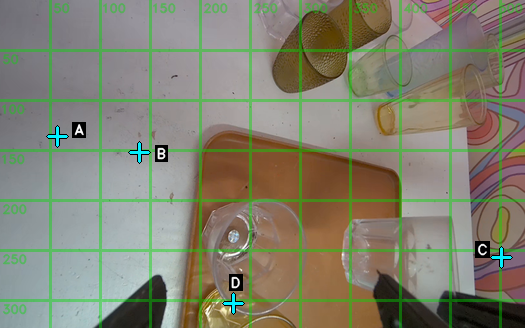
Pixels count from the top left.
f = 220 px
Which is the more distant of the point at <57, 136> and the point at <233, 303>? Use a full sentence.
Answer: Given the point at <57, 136> and the point at <233, 303>, the farther one from the lens is the point at <57, 136>.
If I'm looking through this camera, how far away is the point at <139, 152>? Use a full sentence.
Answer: In this image, the depth of the point at <139, 152> is roughly 221 mm.
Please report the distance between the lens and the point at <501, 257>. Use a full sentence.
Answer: The depth of the point at <501, 257> is 563 mm.
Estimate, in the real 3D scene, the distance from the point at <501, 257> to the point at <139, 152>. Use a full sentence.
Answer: Measured in 3D, the distance from the point at <501, 257> to the point at <139, 152> is 882 mm.
